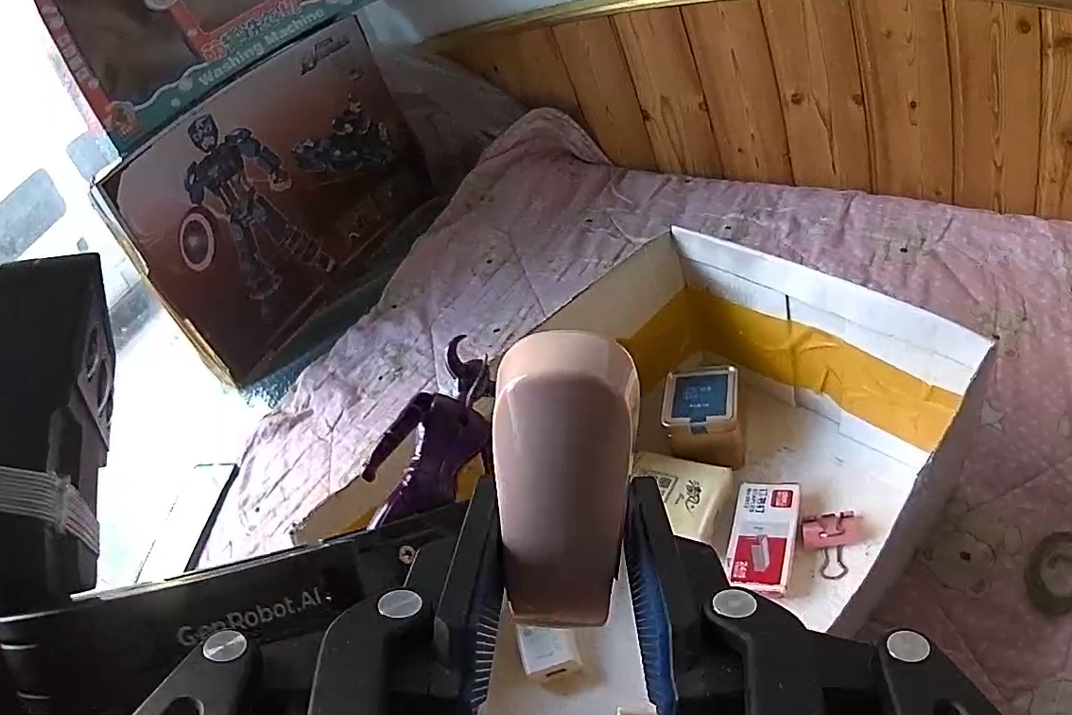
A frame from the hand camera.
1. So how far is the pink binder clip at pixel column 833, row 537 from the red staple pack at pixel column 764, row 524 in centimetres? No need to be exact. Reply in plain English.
The pink binder clip and the red staple pack are 4 cm apart.
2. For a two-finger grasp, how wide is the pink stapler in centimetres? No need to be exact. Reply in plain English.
In reality, the pink stapler is 2 cm wide.
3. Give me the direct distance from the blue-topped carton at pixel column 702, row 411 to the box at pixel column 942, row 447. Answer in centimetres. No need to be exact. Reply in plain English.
The distance separating the blue-topped carton and the box is roughly 16 cm.
